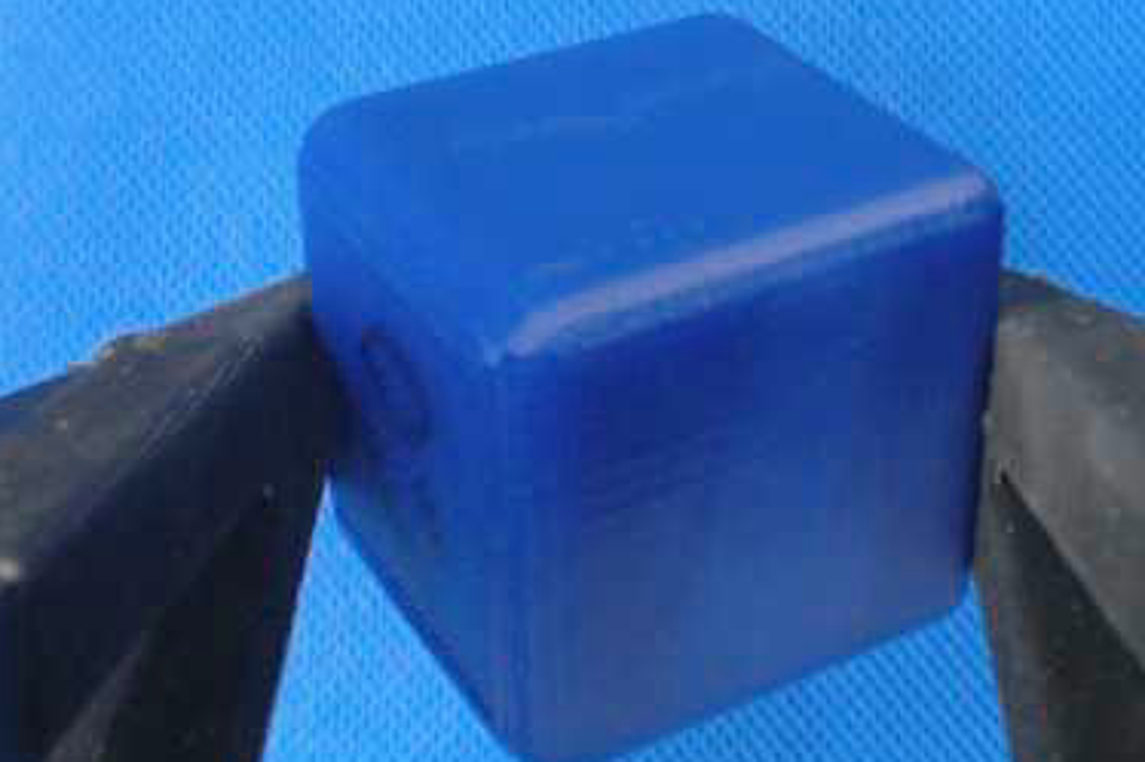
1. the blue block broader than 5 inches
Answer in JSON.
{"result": false}
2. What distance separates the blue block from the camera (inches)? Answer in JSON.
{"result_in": 4.8}
